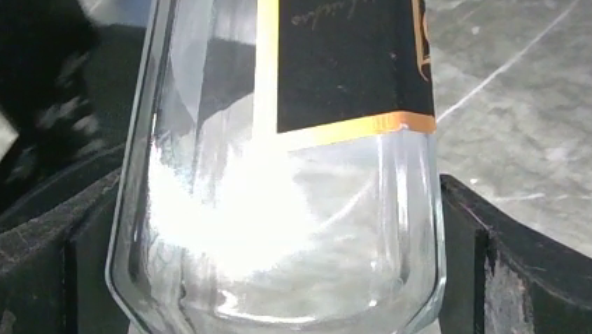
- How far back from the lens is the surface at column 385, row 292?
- 0.110 meters
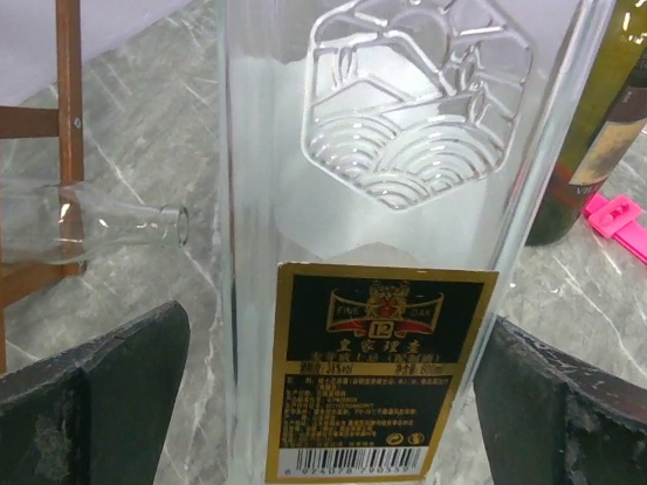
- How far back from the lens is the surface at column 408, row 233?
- 0.099 meters
